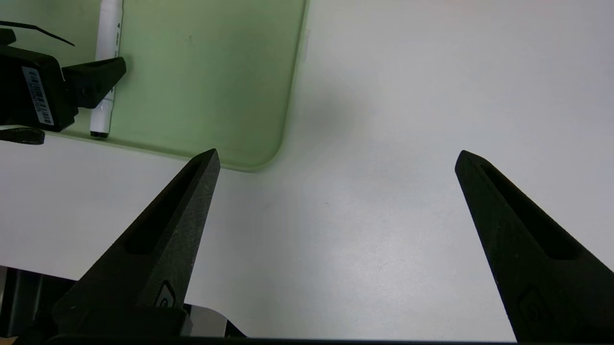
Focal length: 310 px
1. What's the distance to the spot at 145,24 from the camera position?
About 0.298 m
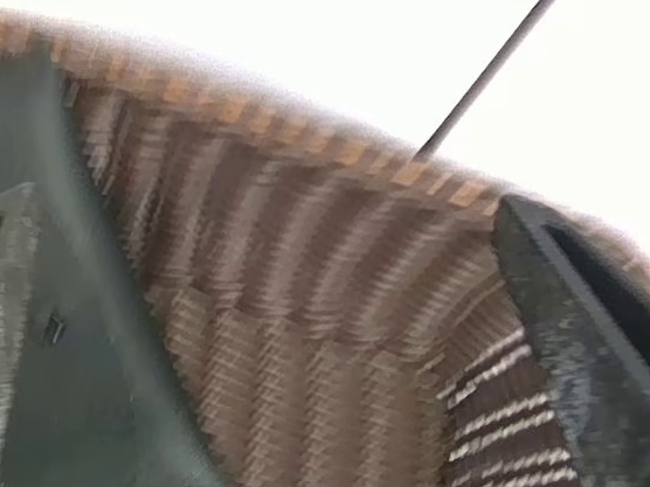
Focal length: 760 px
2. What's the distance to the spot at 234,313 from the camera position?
About 0.328 m
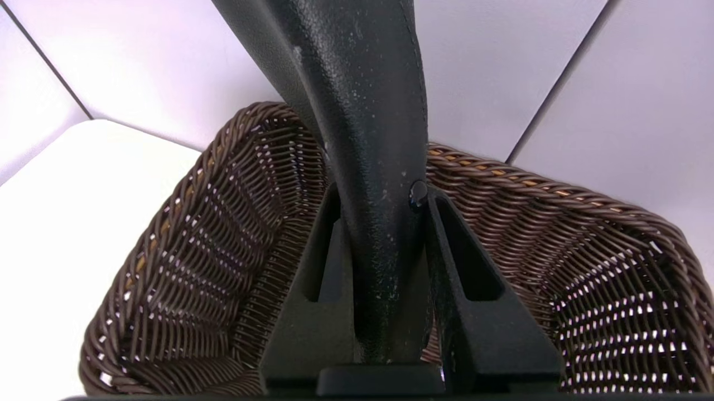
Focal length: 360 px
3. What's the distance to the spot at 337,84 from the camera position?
About 0.074 m
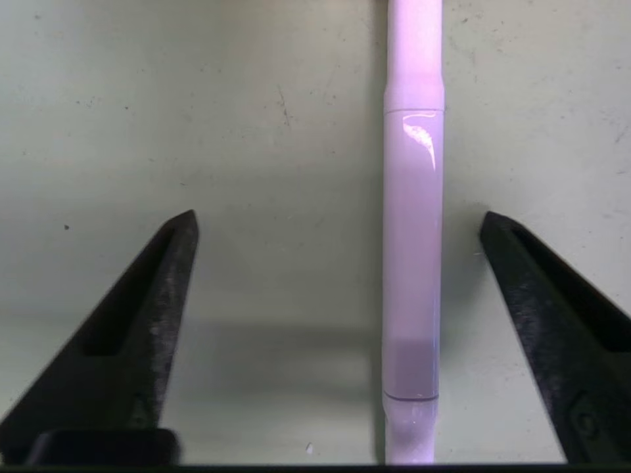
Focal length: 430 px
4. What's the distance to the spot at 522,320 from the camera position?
About 0.104 m
